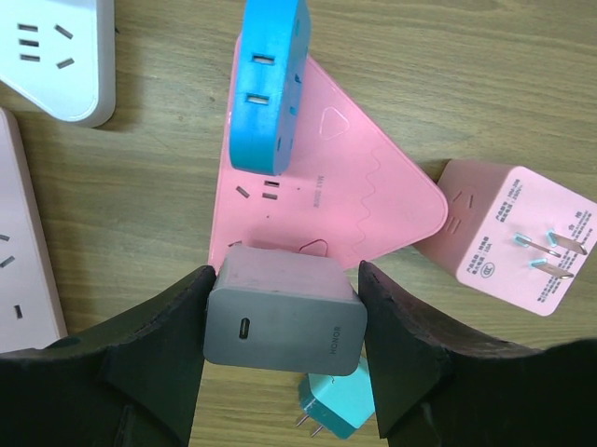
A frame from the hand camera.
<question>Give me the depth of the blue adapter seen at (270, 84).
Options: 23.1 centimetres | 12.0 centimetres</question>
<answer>12.0 centimetres</answer>
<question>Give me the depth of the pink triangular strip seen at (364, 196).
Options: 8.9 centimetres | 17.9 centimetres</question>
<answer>17.9 centimetres</answer>
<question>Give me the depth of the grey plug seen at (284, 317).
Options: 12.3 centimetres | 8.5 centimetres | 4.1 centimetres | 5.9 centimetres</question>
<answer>12.3 centimetres</answer>
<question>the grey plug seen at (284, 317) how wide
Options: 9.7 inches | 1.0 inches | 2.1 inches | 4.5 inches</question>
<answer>2.1 inches</answer>
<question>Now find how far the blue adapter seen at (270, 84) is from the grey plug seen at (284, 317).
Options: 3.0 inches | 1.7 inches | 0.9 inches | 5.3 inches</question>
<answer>3.0 inches</answer>
